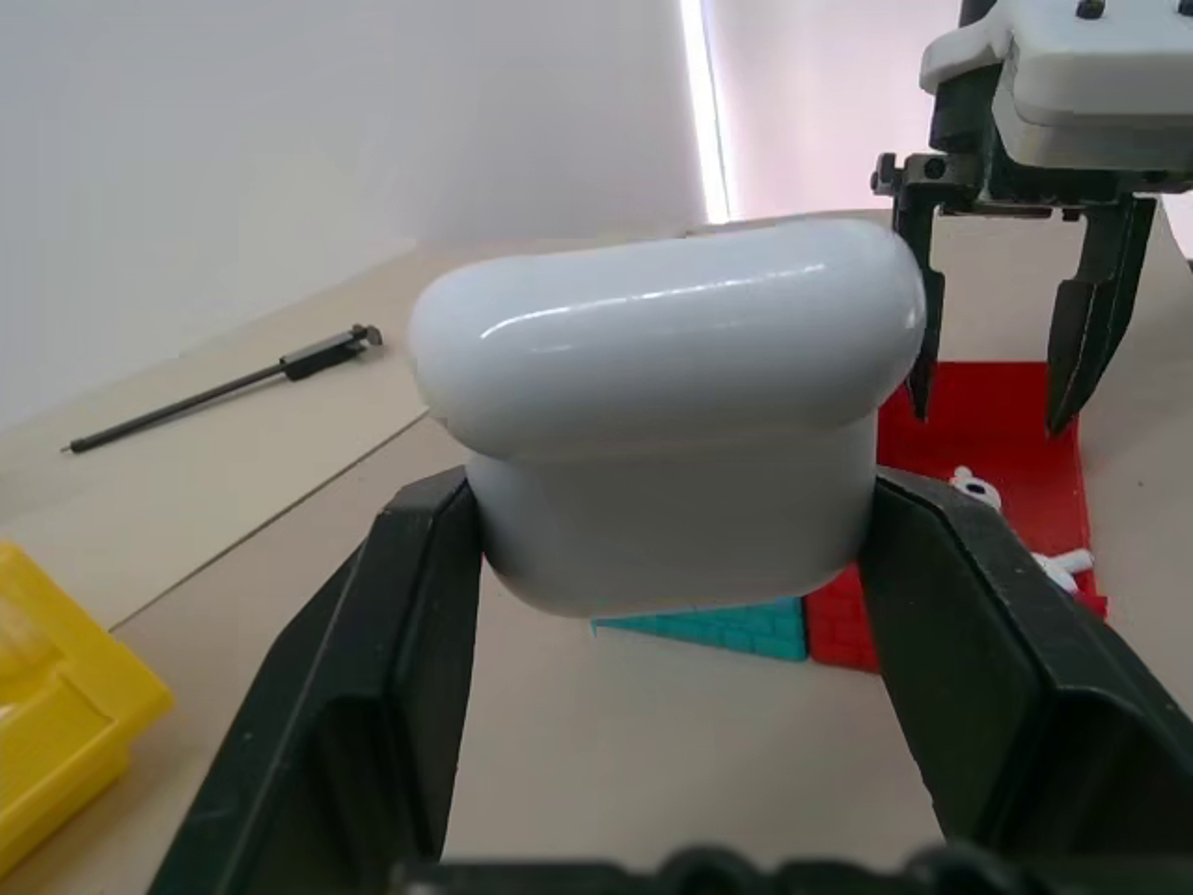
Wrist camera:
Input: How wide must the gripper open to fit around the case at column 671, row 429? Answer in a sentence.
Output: My estimate is 42 millimetres.
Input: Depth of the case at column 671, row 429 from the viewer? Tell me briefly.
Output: Maybe 73 millimetres.
